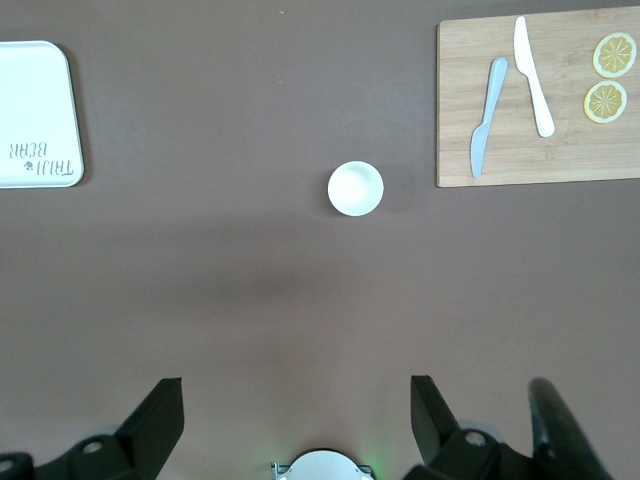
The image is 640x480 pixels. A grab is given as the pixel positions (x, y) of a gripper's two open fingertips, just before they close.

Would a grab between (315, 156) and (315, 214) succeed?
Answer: No

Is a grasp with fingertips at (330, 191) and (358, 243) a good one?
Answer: No

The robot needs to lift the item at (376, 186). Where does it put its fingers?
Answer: [[329, 203], [380, 170]]

